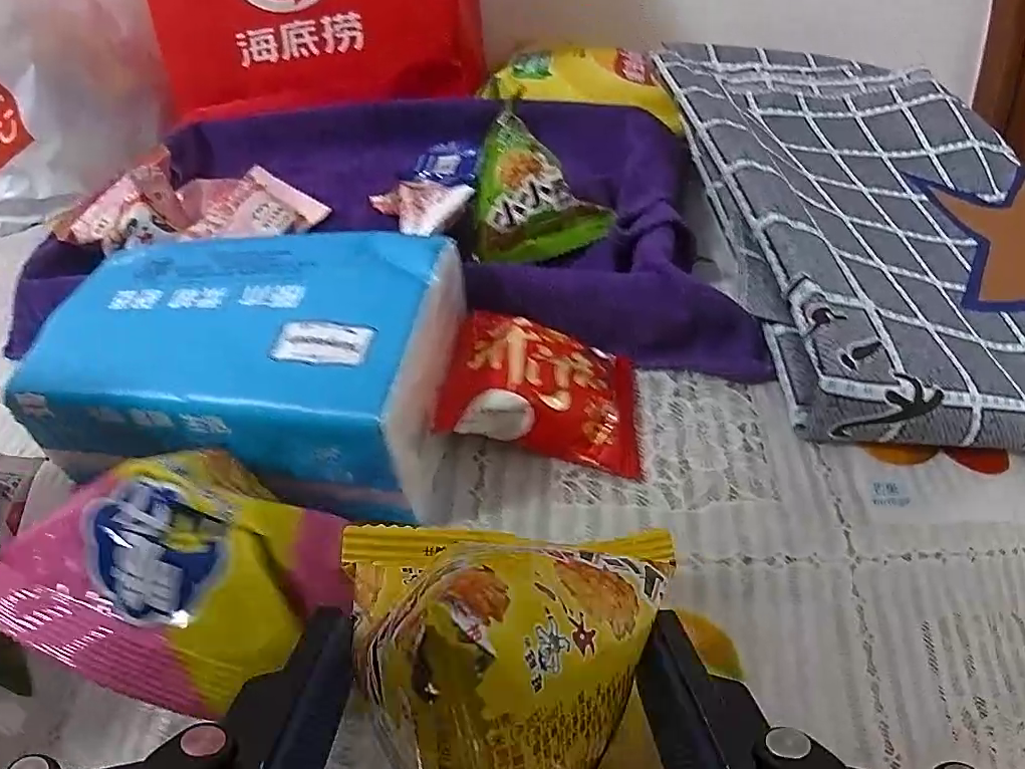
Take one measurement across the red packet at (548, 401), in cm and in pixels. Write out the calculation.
Actual span ≈ 4.2 cm
Edge pixels: (536, 453), (565, 334)
Span in the image = √((565 − 536)² + (453 − 334)²) = 122 px
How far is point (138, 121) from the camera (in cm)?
37.3
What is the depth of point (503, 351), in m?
0.198
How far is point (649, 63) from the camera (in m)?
0.377
